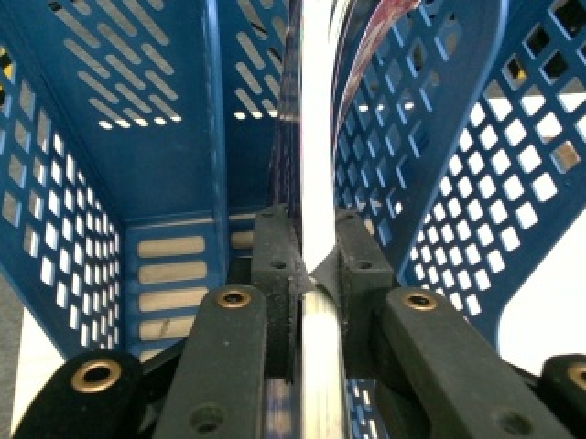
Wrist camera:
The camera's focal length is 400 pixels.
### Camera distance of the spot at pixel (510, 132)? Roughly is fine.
~9 in

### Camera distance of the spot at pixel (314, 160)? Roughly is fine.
~4 in

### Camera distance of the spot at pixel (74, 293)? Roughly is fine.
~8 in

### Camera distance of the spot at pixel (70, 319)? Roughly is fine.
~8 in

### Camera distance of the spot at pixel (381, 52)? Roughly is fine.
~8 in

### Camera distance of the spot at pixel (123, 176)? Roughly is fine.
~11 in

